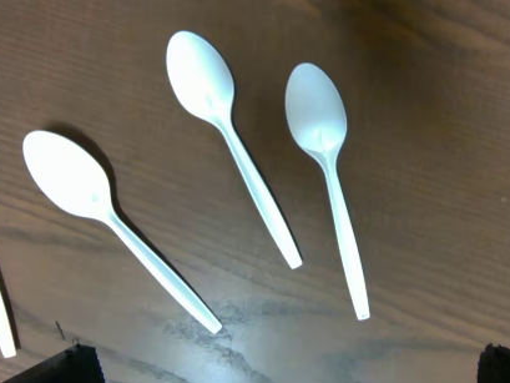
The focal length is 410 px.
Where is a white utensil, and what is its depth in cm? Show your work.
Location: (202, 85)
Edge pixels: (177, 32), (294, 268)
Span in the image = √((294 - 177)² + (268 - 32)²) = 263 px
True span ≈ 16.9 cm
Depth = focal length × true span / span in the image = 410 × 16.9 / 263 = 26.3 cm
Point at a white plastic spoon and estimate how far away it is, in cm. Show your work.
Location: (66, 172)
Edge pixels: (28, 135), (220, 327)
Span in the image = √((220 - 28)² + (327 - 135)²) = 272 px
True span ≈ 17.5 cm
Depth = focal length × true span / span in the image = 410 × 17.5 / 272 = 26.4 cm
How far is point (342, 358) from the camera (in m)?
0.27
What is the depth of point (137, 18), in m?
0.26
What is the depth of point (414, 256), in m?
0.27
